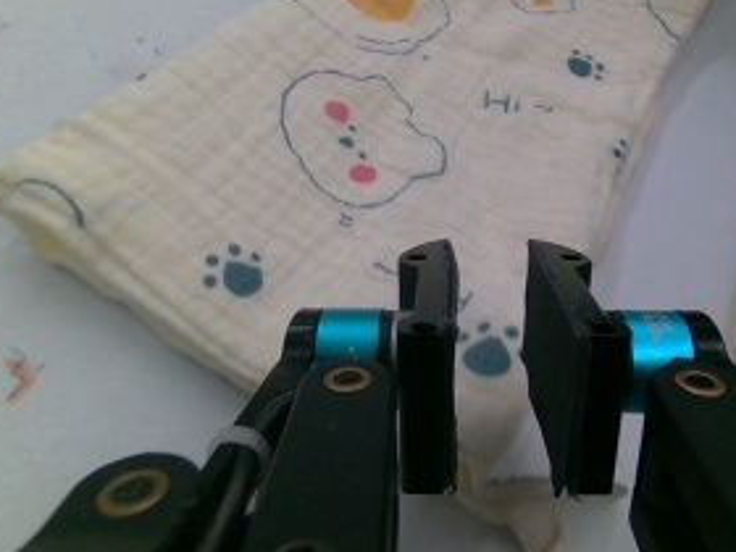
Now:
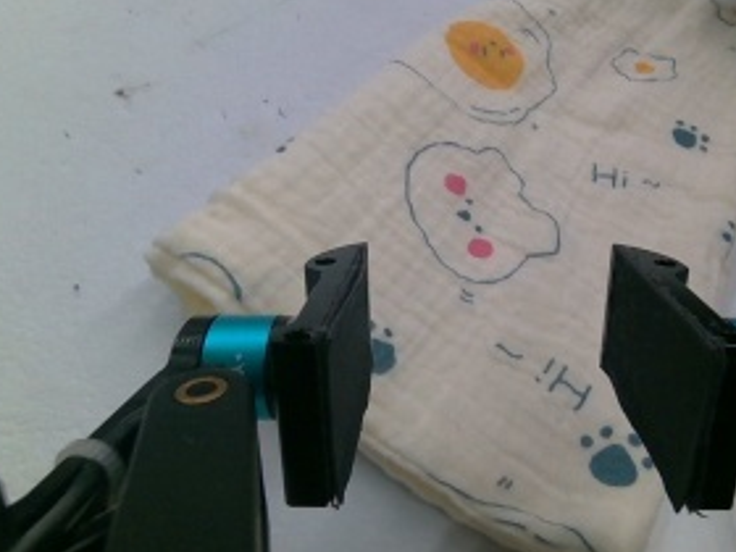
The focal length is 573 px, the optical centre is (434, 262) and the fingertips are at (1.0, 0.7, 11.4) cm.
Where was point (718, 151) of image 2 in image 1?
[613, 79]
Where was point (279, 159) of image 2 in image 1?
[137, 86]
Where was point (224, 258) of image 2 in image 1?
[64, 183]
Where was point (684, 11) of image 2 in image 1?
out of view
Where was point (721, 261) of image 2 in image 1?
[612, 177]
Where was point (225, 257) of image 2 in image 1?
[65, 181]
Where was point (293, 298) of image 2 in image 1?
[146, 223]
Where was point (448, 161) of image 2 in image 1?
[329, 89]
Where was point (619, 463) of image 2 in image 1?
[495, 355]
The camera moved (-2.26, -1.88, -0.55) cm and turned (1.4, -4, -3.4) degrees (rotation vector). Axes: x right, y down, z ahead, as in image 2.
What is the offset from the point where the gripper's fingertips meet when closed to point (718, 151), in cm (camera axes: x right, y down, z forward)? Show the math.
Same point in image 1: (613, 79)
Lens distortion: small
Without the rotation = (613, 79) rotated by (-1.4, 4, 3.4) degrees = (667, 102)
Disparity in x = 667 - 718 = -51 px
Pixels from centre = 667 - 434 = 233 px
Depth = (focal length × move right - pixels from centre × move ahead) / disparity = (573 × (-2.26) - 233 × (-0.55)) / (-51) = (-1294.98 - (-128.15)) / (-51) = -1166.83 / (-51) = 22.9 cm
Right of the camera ≈ 11.5 cm
Down from the camera ≈ -4.5 cm
Offset = (right, down, depth) - fingertips = (11.5, -4.5, 22.9) - (1.0, 0.7, 11.4) = (10.5, -5.2, 11.5) cm
Between the fingers? no
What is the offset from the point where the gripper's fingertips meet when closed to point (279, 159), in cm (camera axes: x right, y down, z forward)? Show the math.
Same point in image 1: (137, 86)
Lens distortion: small
Without the rotation = (137, 86) rotated by (-1.4, 4, 3.4) degrees = (198, 91)
Disparity in x = 198 - 279 = -81 px
Pixels from centre = 198 - 434 = -236 px
Depth = (focal length × move right - pixels from centre × move ahead) / disparity = (573 × (-2.26) - (-236) × (-0.55)) / (-81) = (-1294.98 - 129.8) / (-81) = -1424.78 / (-81) = 17.6 cm
Right of the camera = (x - centre x) × depth / focal length = (279 - 434) × 17.6 / 573 = -4.8 cm
Down from the camera = (y - centre y) × depth / focal length = (159 - 262) × 17.6 / 573 = -3.2 cm
Offset = (right, down, depth) - fingertips = (-4.8, -3.2, 17.6) - (1.0, 0.7, 11.4) = (-5.8, -3.9, 6.2) cm
Between the fingers? no
